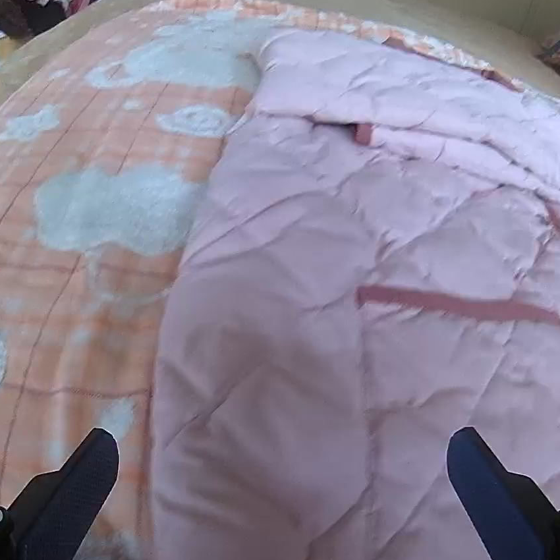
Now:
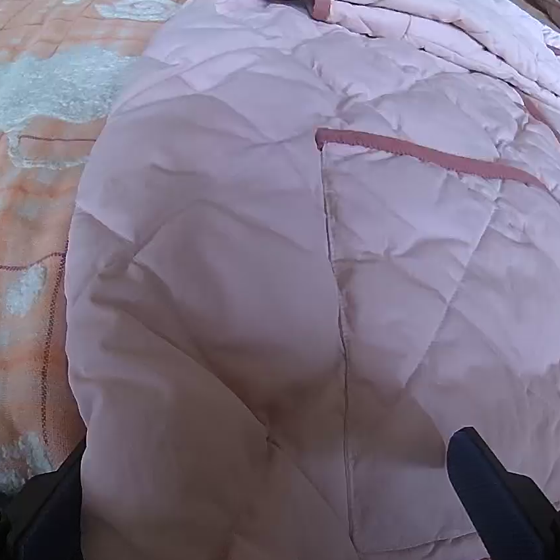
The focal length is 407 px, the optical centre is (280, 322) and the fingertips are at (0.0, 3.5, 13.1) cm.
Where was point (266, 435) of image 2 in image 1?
[307, 545]
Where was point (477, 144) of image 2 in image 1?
[497, 282]
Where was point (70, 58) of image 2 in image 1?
[136, 178]
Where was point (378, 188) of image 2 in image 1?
[406, 346]
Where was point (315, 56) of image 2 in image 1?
[358, 197]
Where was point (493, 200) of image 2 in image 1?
[503, 344]
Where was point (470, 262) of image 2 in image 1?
[476, 407]
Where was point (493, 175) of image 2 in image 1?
[507, 317]
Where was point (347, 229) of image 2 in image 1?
[378, 384]
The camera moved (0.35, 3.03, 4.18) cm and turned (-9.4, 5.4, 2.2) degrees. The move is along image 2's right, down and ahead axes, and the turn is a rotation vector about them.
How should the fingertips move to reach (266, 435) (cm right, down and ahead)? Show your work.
In image 1: (307, 545)
Lens distortion: too large to triangulate
Depth: about 10.9 cm
Right of the camera = (x - centre x) * depth / focal length = (266 - 280) * 10.9 / 407 = -0.4 cm
Down from the camera = (y - centre y) * depth / focal length = (435 - 322) * 10.9 / 407 = 3.0 cm
Offset = (right, down, depth) - fingertips = (-0.4, 3.0, 10.9) - (0.0, 3.5, 13.1) = (-0.4, -0.5, -2.2) cm
If I closed now, would that point be between the fingertips? yes
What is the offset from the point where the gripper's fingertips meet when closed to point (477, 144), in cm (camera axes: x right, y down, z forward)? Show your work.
In image 1: (497, 282)
Lens distortion: too large to triangulate
Depth: about 18.8 cm
Right of the camera: about 10.8 cm
Down from the camera: about -9.8 cm
Offset = (right, down, depth) - fingertips = (10.8, -9.8, 18.8) - (0.0, 3.5, 13.1) = (10.8, -13.3, 5.7) cm
If I closed now, would that point be between the fingertips? no
